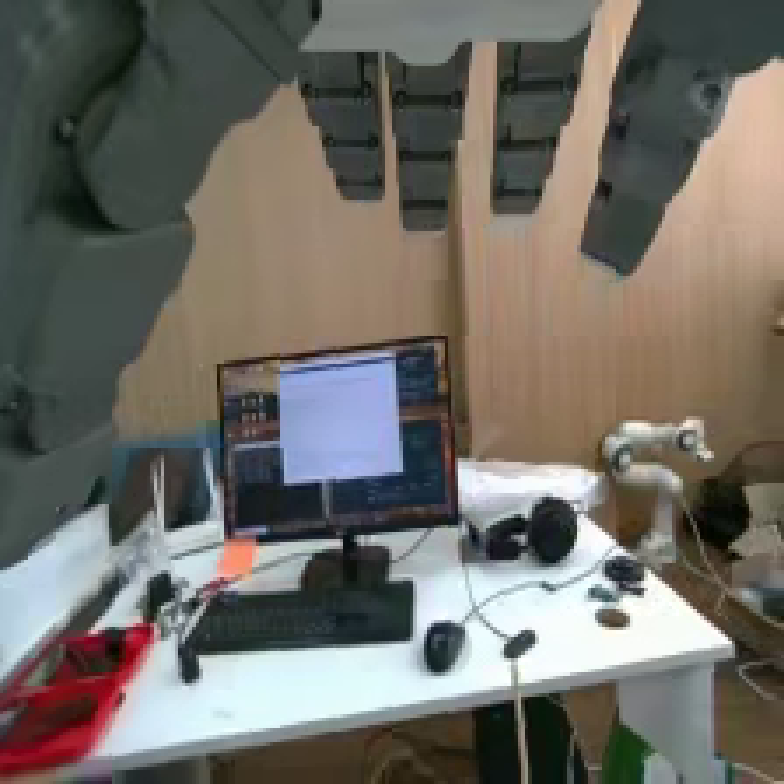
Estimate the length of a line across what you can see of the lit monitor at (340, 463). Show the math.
Real span ≈ 52.6 cm
Edge pixels: (225, 471), (452, 456)
Apparent span = √((452 - 225)² + (471 - 456)²) = 227 px
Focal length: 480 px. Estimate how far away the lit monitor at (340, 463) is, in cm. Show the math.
Distance from the camera = focal length · real span / apparent span = 480 · 52.6 / 227 = 111.2 cm
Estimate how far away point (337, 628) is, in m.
0.906
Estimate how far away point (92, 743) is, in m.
0.710
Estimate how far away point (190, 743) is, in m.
0.711
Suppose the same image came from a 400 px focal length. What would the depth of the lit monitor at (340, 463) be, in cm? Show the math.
Distance from the camera = focal length · real span / apparent span = 400 · 52.6 / 227 = 92.7 cm
